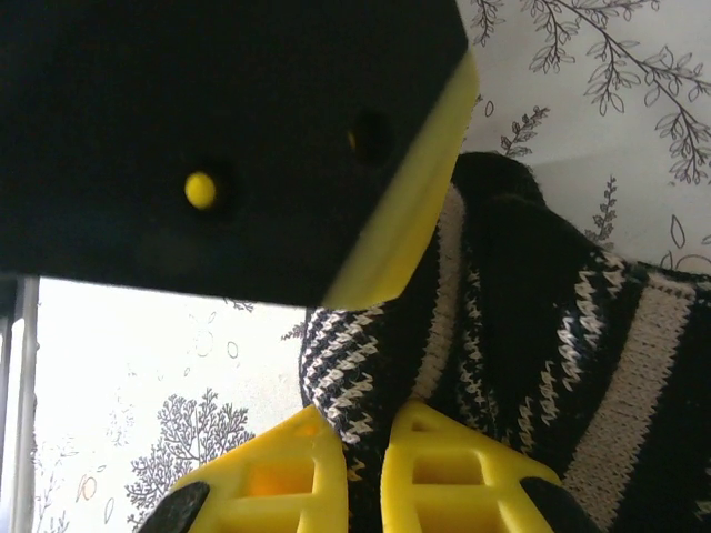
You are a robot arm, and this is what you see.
Prompt: In terms of distance from the camera, by what margin does the surface at (x=188, y=495) exceed the surface at (x=153, y=17)? A rough figure will do. Don't use digits.
Response: One inch.

Prompt: In terms of distance from the camera, by what margin does the surface at (x=572, y=47) exceed the surface at (x=588, y=280)? A rough figure will do. Don't use digits.
Response: Two inches.

Prompt: In terms of distance from the camera, by what margin does the surface at (x=286, y=434) exceed the surface at (x=452, y=144)? A rough figure will do. Don't use digits.
Response: One inch.

Prompt: How far away does the surface at (x=439, y=335) sit from the point where this was shot? A rough figure will do. Don't use digits.
Response: Three inches.

Prompt: Distance of the surface at (x=153, y=17) relative to the surface at (x=439, y=335)? A rough figure will do. Don't use digits.
Response: Three inches.

